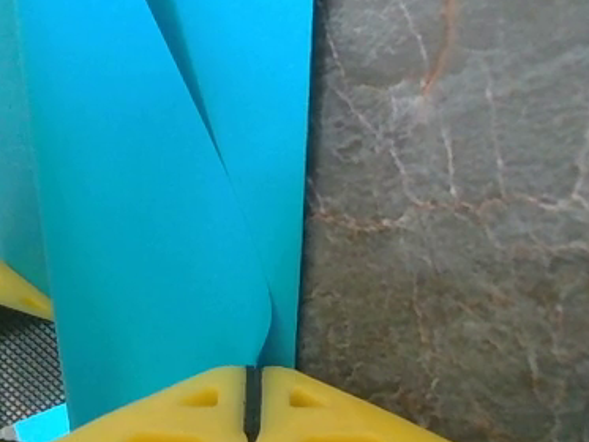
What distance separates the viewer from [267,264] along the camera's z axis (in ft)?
0.305

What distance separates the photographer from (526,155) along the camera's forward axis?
7.0cm

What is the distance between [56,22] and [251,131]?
4.3 centimetres

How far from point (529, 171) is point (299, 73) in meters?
0.033

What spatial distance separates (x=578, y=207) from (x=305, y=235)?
37 millimetres

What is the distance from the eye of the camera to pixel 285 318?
0.093 metres

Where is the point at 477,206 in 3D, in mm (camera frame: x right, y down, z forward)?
(22, -2, 75)

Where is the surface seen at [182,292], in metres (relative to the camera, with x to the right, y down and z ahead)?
(-0.018, 0.012, 0.101)

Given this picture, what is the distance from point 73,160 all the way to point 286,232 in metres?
0.043

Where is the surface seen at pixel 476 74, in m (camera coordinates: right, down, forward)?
(0.021, -0.017, 0.072)

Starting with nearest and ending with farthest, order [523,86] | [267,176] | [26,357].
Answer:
[523,86], [267,176], [26,357]

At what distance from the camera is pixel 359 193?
0.084 m

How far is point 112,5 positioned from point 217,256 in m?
0.045

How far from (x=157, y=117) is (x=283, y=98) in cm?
2.3

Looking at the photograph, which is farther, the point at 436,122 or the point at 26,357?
the point at 26,357

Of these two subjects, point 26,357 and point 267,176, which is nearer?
point 267,176

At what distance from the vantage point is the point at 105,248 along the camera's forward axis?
10.7cm

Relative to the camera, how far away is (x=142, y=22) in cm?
9.6

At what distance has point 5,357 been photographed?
4.95 inches

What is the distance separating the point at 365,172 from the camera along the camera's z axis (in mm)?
83

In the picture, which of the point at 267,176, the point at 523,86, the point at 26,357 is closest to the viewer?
the point at 523,86

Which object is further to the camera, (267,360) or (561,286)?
(267,360)

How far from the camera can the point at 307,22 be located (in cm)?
8.2
